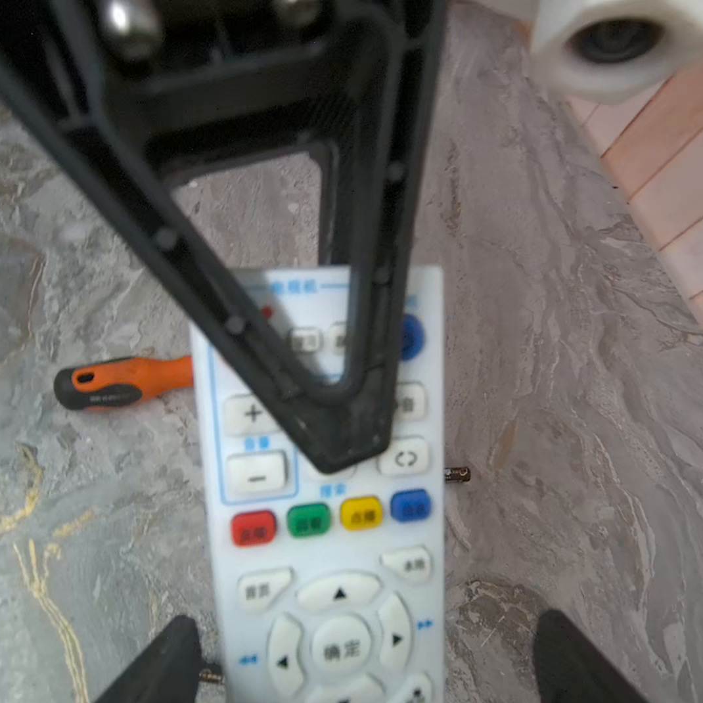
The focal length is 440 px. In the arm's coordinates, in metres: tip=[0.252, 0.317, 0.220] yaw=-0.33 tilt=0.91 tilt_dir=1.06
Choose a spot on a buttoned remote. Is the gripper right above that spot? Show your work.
Buttoned remote: at (332, 579)
Where the gripper would land: (358, 639)
Gap right in the picture ≈ -0.007 m
Gap up in the picture ≈ 0.011 m
Picture right, in the arm's axes = (cos(yaw), sin(yaw)) = (cos(-0.33), sin(-0.33)) = (0.946, -0.324)
Picture up, in the arm's axes = (-sin(yaw), cos(yaw)) = (0.324, 0.946)
Move = gap right · picture right + gap up · picture up = -0.007 · (0.946, -0.324) + 0.011 · (0.324, 0.946) = (-0.003, 0.013) m
Target = tip + move = (0.252, 0.317) + (-0.003, 0.013) = (0.249, 0.330) m
Length of the move = √((-0.003)² + 0.013²) = 0.013 m
Lined up (within 0.02 m)? 0.013 < 0.02, so yes
